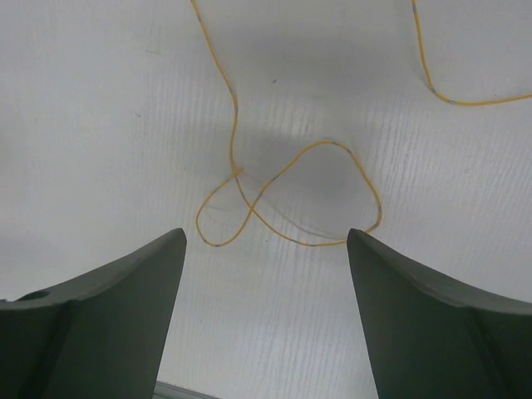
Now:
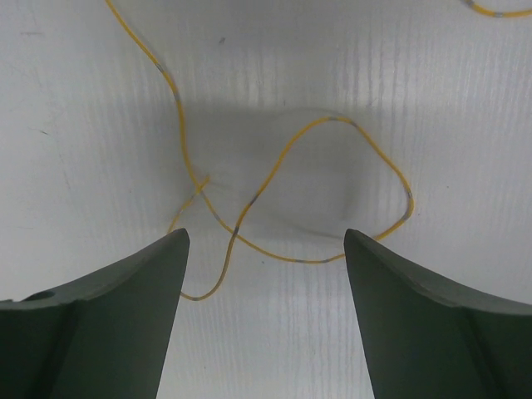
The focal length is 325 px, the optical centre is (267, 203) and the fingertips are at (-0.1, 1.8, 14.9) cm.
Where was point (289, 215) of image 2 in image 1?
[293, 204]
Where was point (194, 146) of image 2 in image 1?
[238, 145]
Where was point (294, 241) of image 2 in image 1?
[293, 226]
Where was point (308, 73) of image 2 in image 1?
[326, 112]
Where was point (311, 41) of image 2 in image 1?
[332, 93]
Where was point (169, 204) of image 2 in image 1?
[210, 182]
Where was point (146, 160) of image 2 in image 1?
[203, 148]
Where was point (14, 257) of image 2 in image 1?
[85, 200]
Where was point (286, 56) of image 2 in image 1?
[314, 99]
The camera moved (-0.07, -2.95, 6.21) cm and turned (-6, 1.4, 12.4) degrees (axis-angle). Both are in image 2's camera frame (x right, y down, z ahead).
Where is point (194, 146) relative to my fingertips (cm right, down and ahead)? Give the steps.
In image 1: (238, 145)
Lens distortion: small
Without the rotation = (238, 145) rotated by (6, -1.4, -12.4) degrees = (213, 118)
Disparity in y = 118 - 146 = -28 px
Pixels from centre = 118 - 203 = -85 px
Depth = (focal length * move down - pixels from centre * move ahead) / disparity = (325 * (-2.95) - (-85) * 6.21) / (-28) = (-958.75 - (-527.85)) / (-28) = -430.9 / (-28) = 15.4 cm
Right of the camera = (x - centre x) * depth / focal length = (194 - 267) * 15.4 / 325 = -3.5 cm
Down from the camera = (y - centre y) * depth / focal length = (146 - 203) * 15.4 / 325 = -2.7 cm
Offset = (right, down, depth) - fingertips = (-3.5, -2.7, 15.4) - (-0.1, 1.8, 14.9) = (-3.4, -4.5, 0.5) cm
Between the fingers? no
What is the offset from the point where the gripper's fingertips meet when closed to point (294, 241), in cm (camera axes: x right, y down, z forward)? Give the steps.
In image 1: (293, 226)
Lens distortion: small
Without the rotation = (293, 226) rotated by (6, -1.4, -12.4) degrees = (286, 187)
Disparity in y = 187 - 241 = -54 px
Pixels from centre = 187 - 203 = -16 px
Depth = (focal length * move down - pixels from centre * move ahead) / disparity = (325 * (-2.95) - (-16) * 6.21) / (-54) = (-958.75 - (-99.36)) / (-54) = -859.39 / (-54) = 15.9 cm
Right of the camera = (x - centre x) * depth / focal length = (294 - 267) * 15.9 / 325 = 1.3 cm
Down from the camera = (y - centre y) * depth / focal length = (241 - 203) * 15.9 / 325 = 1.9 cm
Offset = (right, down, depth) - fingertips = (1.3, 1.9, 15.9) - (-0.1, 1.8, 14.9) = (1.4, 0.1, 1.0) cm
Between the fingers? maybe
